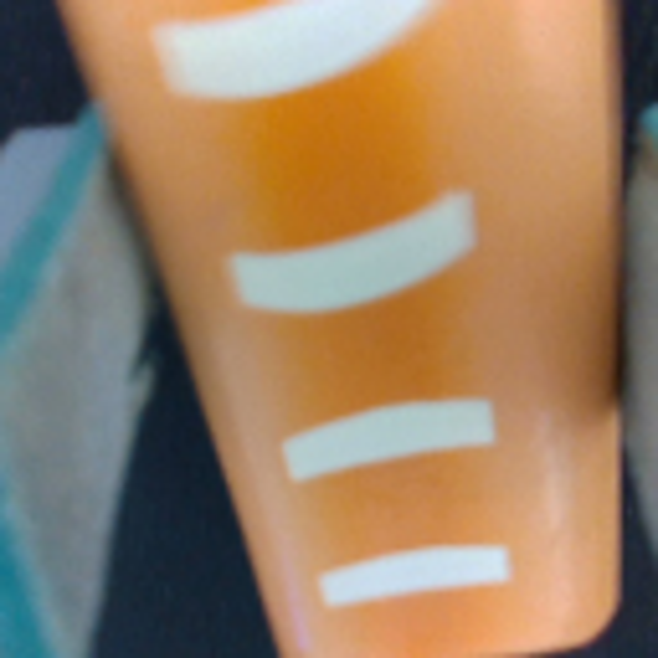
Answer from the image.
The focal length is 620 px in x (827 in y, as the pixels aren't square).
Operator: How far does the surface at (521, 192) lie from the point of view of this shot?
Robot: 6.2 cm
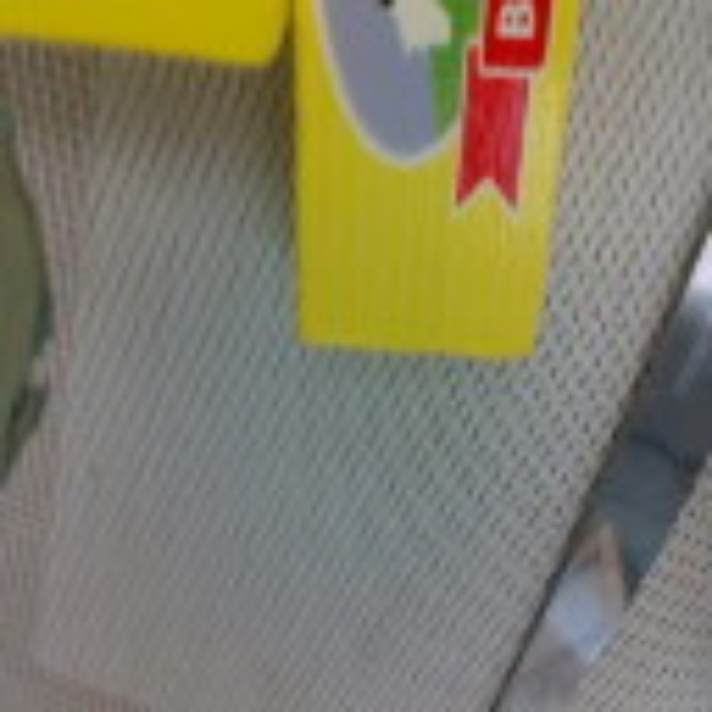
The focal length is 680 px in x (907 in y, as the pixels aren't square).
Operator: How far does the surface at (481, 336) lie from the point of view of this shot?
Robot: 9.0 cm
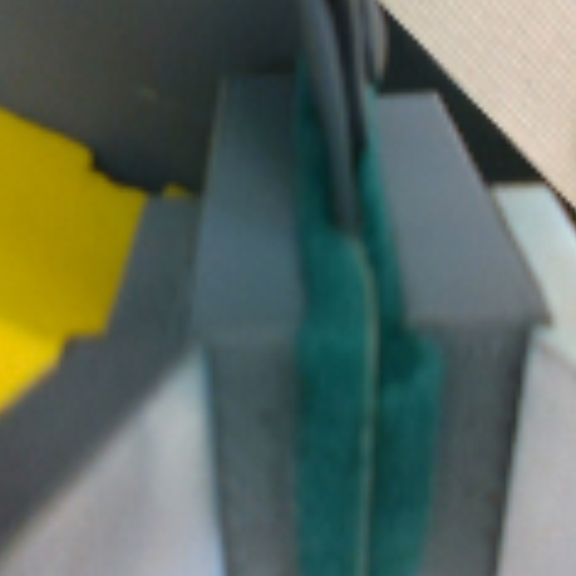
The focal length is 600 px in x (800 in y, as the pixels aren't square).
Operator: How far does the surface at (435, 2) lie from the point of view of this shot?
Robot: 17.9 cm
